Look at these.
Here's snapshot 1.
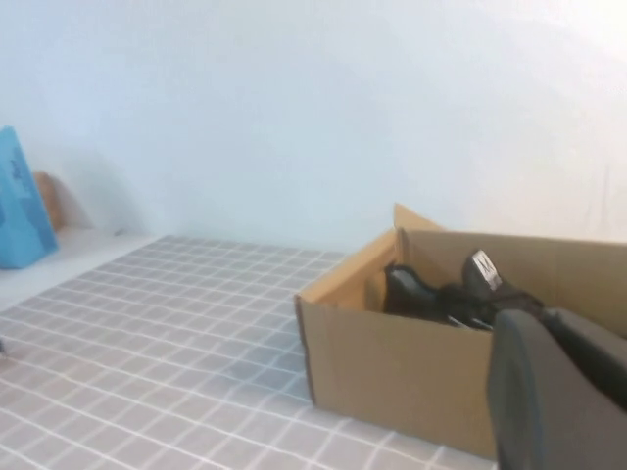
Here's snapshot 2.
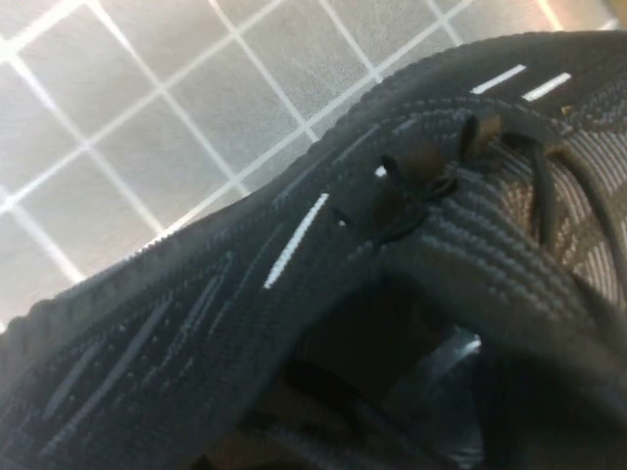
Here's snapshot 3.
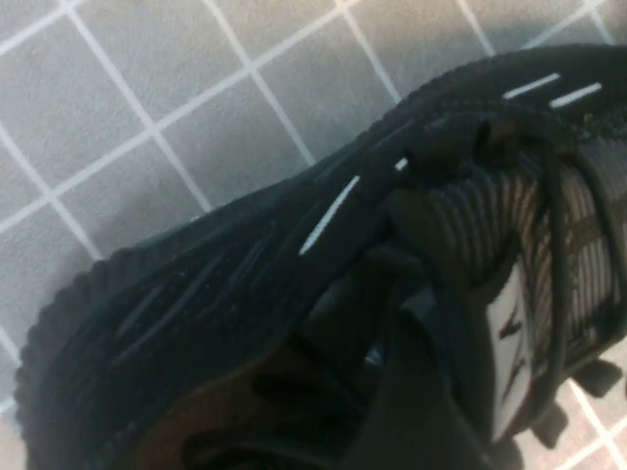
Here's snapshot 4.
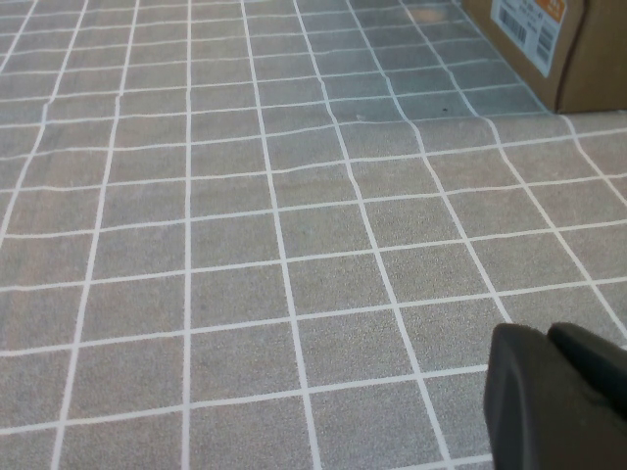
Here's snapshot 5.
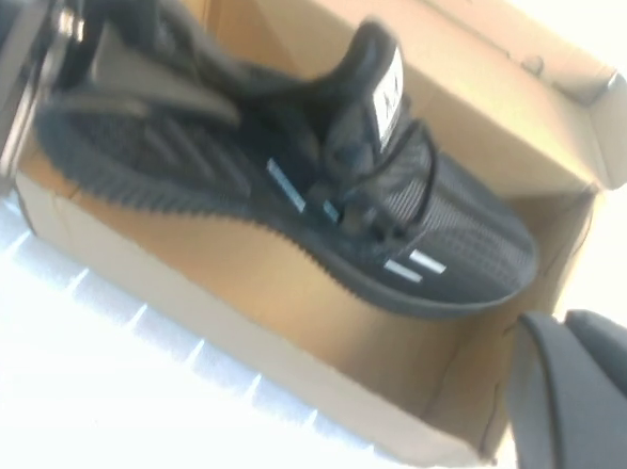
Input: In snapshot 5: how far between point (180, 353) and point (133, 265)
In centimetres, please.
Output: 9.4
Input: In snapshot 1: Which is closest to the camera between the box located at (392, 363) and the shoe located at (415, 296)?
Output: box
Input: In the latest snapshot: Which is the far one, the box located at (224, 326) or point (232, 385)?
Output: point (232, 385)
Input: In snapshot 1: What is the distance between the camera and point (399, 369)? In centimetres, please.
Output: 52.7
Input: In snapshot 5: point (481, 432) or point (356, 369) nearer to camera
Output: point (481, 432)
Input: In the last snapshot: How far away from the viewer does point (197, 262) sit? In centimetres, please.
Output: 47.8
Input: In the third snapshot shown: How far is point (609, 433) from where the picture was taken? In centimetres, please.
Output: 23.2
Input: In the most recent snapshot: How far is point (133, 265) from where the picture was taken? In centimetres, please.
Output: 38.8
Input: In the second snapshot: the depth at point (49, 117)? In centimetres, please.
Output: 24.6
